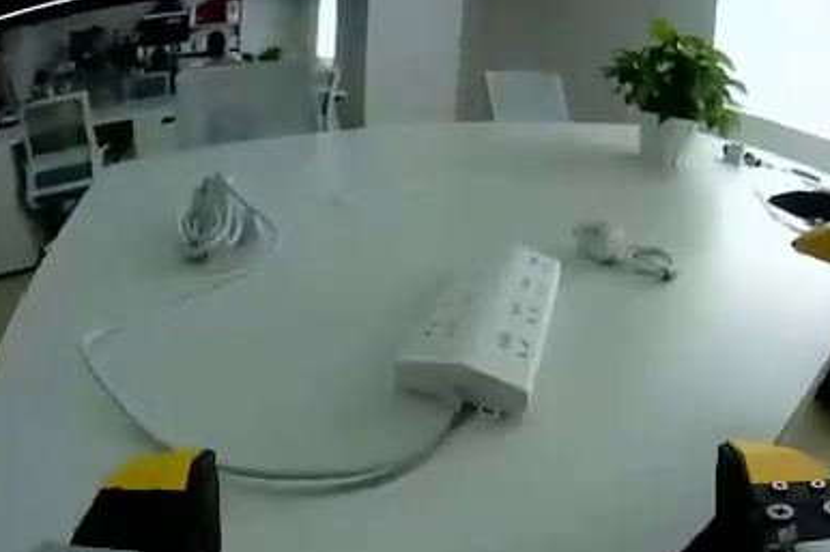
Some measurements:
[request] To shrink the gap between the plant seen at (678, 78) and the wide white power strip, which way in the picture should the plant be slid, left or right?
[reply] left
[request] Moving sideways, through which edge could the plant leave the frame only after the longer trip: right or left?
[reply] left
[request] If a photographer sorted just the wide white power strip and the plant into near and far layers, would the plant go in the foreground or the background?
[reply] the background
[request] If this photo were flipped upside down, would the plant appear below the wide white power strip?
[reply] yes
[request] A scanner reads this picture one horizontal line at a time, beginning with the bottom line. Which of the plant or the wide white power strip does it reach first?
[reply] the wide white power strip
